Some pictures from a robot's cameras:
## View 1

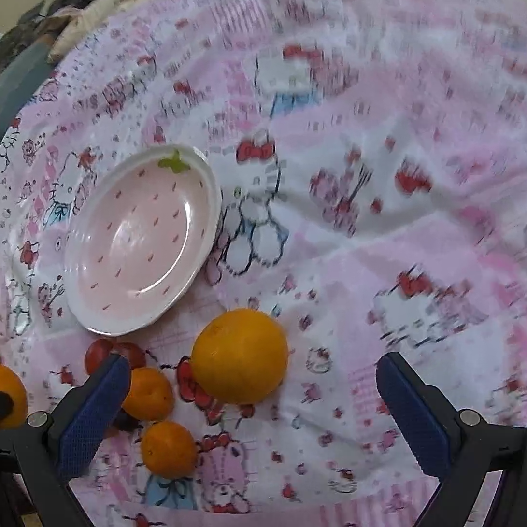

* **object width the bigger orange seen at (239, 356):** 2.3 inches
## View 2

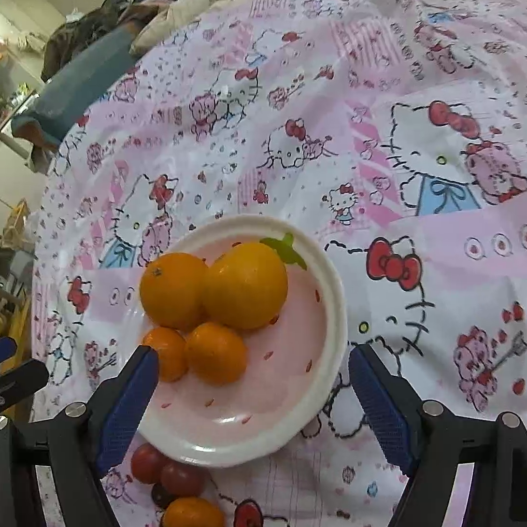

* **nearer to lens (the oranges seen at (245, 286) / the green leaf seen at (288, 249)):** The oranges
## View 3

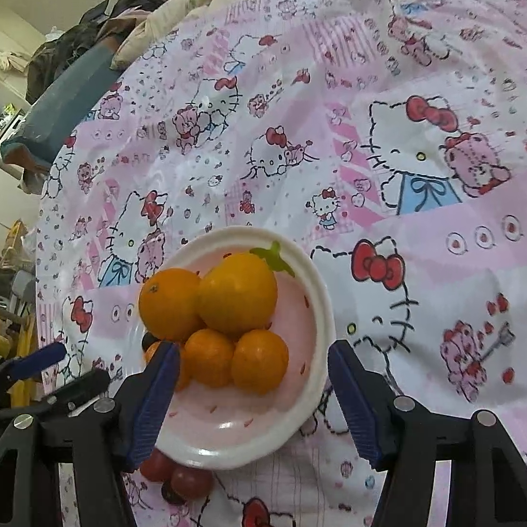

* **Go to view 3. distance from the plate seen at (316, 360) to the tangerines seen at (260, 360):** 1.4 inches
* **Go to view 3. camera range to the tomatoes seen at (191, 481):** 7.1 inches
